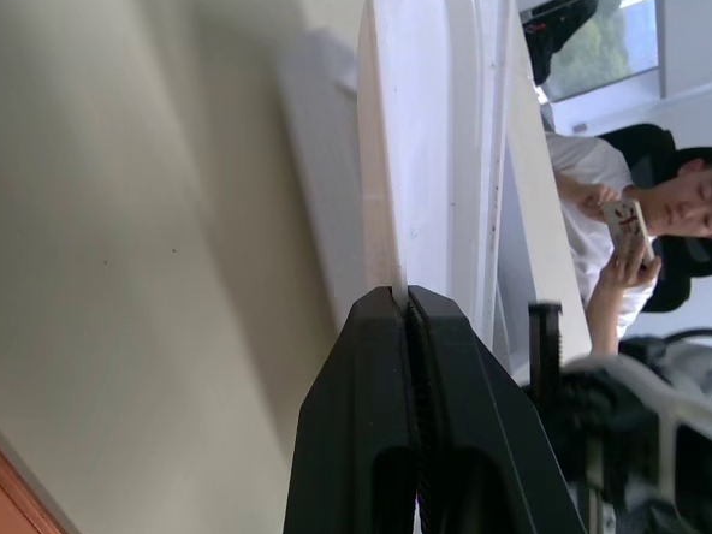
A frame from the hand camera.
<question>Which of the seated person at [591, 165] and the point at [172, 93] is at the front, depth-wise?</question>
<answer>point at [172, 93]</answer>
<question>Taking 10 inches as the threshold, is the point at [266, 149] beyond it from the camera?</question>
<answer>No</answer>
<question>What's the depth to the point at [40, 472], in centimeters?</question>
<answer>10.0</answer>
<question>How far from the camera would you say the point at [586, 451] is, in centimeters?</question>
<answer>19.7</answer>
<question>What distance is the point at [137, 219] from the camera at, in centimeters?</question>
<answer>13.0</answer>
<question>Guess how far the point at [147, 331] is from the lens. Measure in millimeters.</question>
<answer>127</answer>
